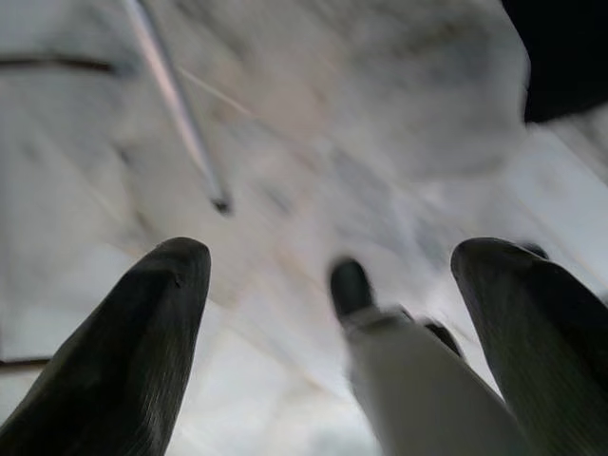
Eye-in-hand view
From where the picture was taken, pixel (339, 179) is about 23.8 in away.
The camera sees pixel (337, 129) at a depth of 23.7 in.
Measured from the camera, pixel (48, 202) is 29.0 in away.
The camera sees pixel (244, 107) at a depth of 23.7 in.
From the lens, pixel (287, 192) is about 23.9 in away.
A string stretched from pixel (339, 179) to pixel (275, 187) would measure 4.0 in.
